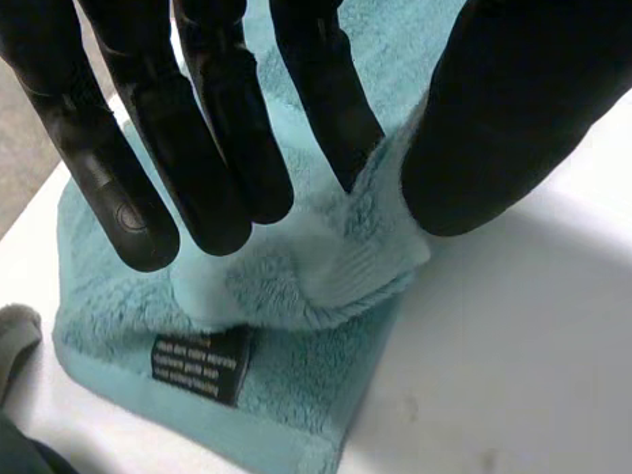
Of the spot at (23, 451) and the spot at (127, 401), the lower depth value goes to the spot at (23, 451).
The direct distance between the spot at (23, 451) and the spot at (494, 302) works out to 14.0 centimeters.
Relative to the camera, the spot at (494, 302) sits at a depth of 14.2 centimeters.
The spot at (309, 444) sits 15.0 centimeters from the camera.
